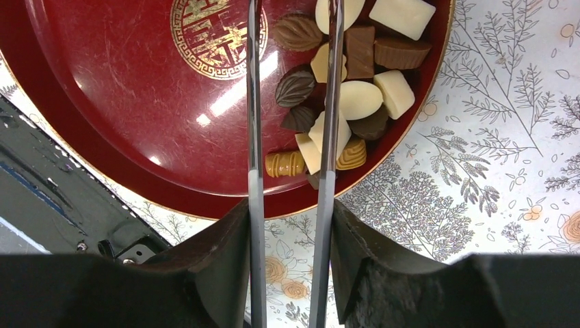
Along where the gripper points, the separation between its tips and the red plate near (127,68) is 122 millimetres.
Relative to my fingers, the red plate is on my left.
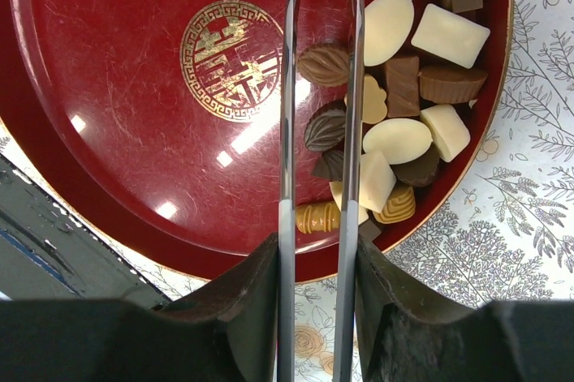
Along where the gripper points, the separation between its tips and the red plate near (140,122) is 107 millimetres.
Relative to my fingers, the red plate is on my left.
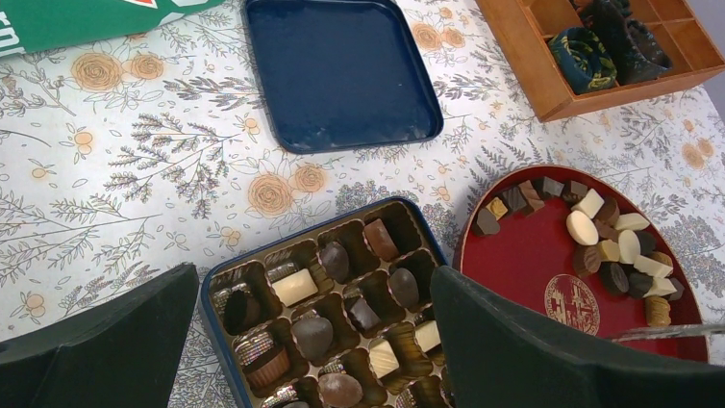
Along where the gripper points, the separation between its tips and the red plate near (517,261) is 155 millimetres.
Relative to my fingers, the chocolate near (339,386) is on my right.
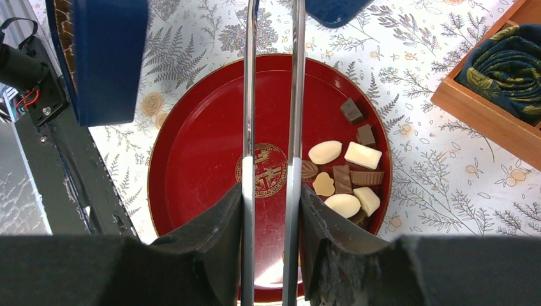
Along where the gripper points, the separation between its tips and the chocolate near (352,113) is 157 millimetres.
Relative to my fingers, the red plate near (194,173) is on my left.
